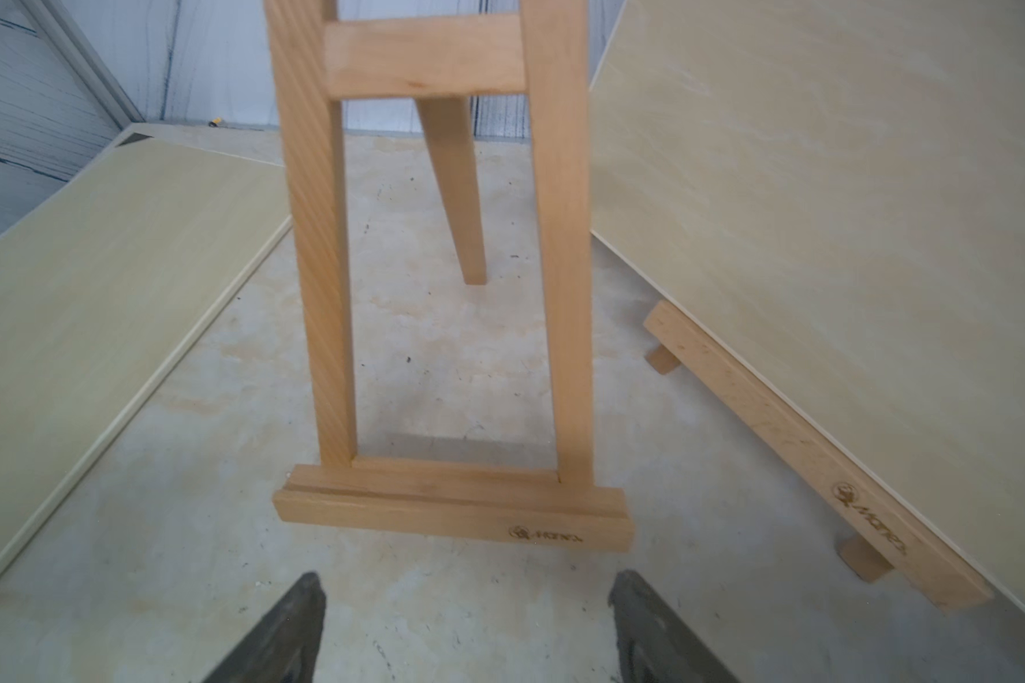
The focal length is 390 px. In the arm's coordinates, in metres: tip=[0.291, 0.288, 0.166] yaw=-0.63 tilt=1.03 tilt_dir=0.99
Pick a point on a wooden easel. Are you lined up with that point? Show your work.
Wooden easel: at (319, 290)
Where the gripper would land, going straight down: (496, 605)
Gap right in the image ≈ -0.067 m
Gap up in the image ≈ 0.104 m
Image right, in the arm's axes = (cos(yaw), sin(yaw)) = (cos(-0.63), sin(-0.63)) = (0.808, -0.589)
Image up, in the arm's axes = (-sin(yaw), cos(yaw)) = (0.589, 0.808)
Move = gap right · image right + gap up · image up = -0.067 · (0.808, -0.589) + 0.104 · (0.589, 0.808) = (0.007, 0.123) m
New position = tip + move = (0.291, 0.288) + (0.007, 0.123) = (0.298, 0.411) m
Distance to move = √(0.007² + 0.123²) = 0.123 m
Lined up (within 0.02 m)? 0.123 ≥ 0.02, so no
